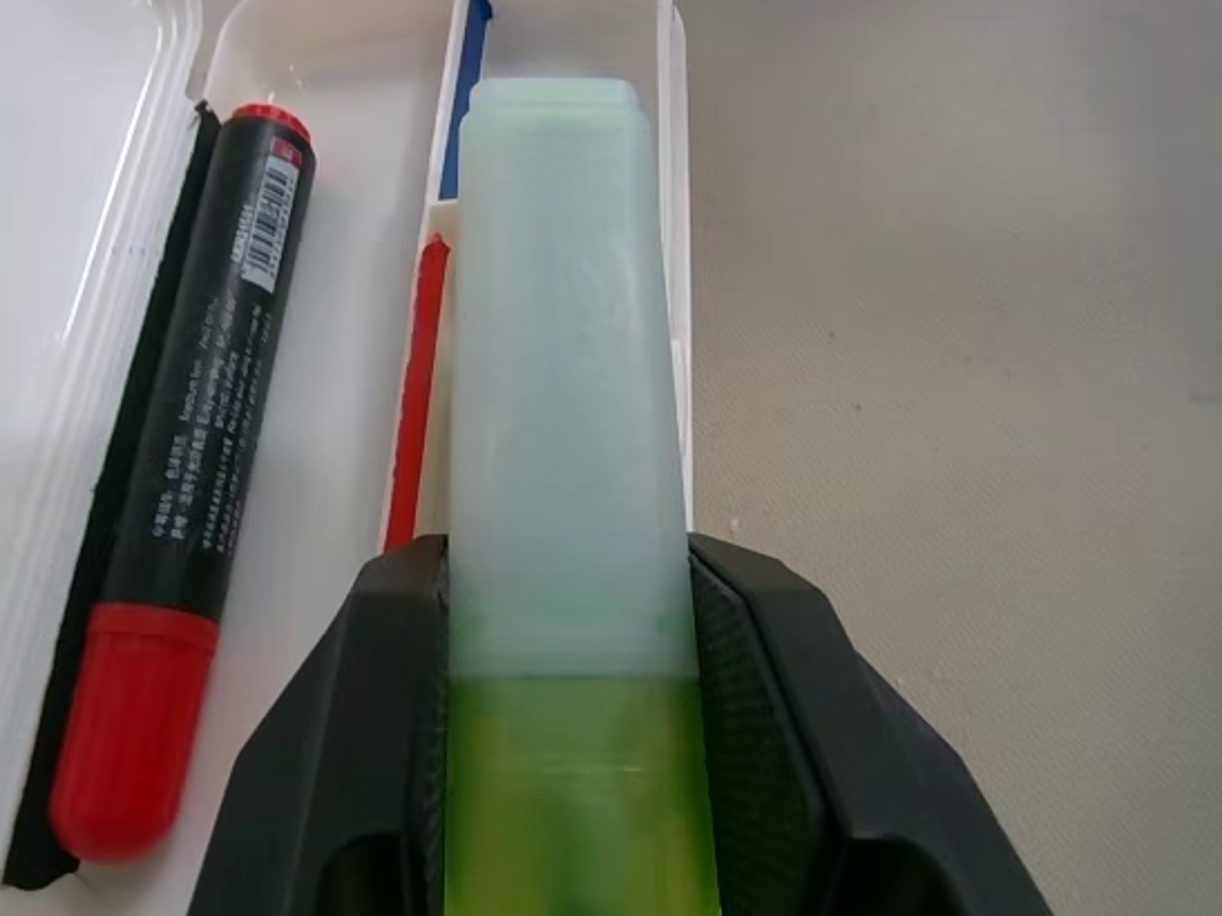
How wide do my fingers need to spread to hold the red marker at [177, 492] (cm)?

Just about 1.7 cm.

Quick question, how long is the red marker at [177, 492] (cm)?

Best guess, 12.7 cm.

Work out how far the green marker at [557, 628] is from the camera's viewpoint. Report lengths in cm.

8.6 cm from the camera.

